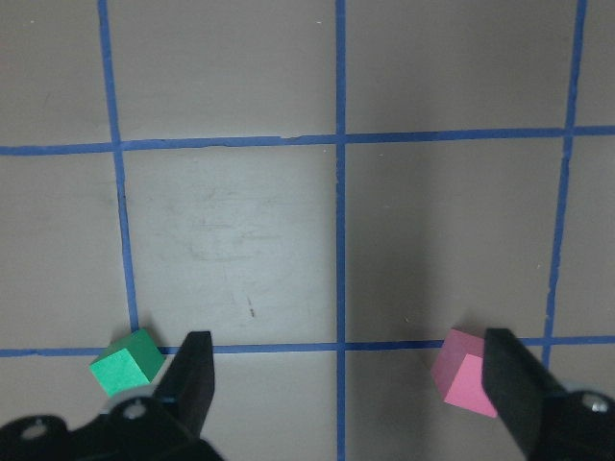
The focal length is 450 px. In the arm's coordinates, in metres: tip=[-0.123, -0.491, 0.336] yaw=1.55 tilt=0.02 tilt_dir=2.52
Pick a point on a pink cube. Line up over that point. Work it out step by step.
Pink cube: at (457, 367)
Spot straight below the gripper: (328, 206)
Offset right in the picture ≈ 0.134 m
Offset up in the picture ≈ -0.168 m
Picture right, in the arm's axes = (cos(yaw), sin(yaw)) = (cos(1.55), sin(1.55)) = (0.021, 1.000)
Picture up, in the arm's axes = (-sin(yaw), cos(yaw)) = (-1.000, 0.021)
Move = offset right × picture right + offset up × picture up = 0.134 × (0.021, 1.000) + (-0.168) × (-1.000, 0.021) = (0.171, 0.130) m
Target = tip + move = (-0.123, -0.491) + (0.171, 0.130) = (0.048, -0.361) m
Distance to move = √(0.171² + 0.130²) = 0.215 m
Lined up before the move (within 0.02 m)? 0.215 ≥ 0.02, so no
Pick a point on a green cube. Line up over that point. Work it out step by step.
Green cube: at (129, 364)
Spot straight below the gripper: (328, 206)
Offset right in the picture ≈ -0.222 m
Offset up in the picture ≈ -0.166 m
Picture right, in the arm's axes = (cos(yaw), sin(yaw)) = (cos(1.55), sin(1.55)) = (0.021, 1.000)
Picture up, in the arm's axes = (-sin(yaw), cos(yaw)) = (-1.000, 0.021)
Move = offset right × picture right + offset up × picture up = -0.222 × (0.021, 1.000) + (-0.166) × (-1.000, 0.021) = (0.161, -0.225) m
Target = tip + move = (-0.123, -0.491) + (0.161, -0.225) = (0.038, -0.716) m
Distance to move = √(0.161² + (-0.225)²) = 0.277 m
Lined up before the move (within 0.02 m)? 0.277 ≥ 0.02, so no
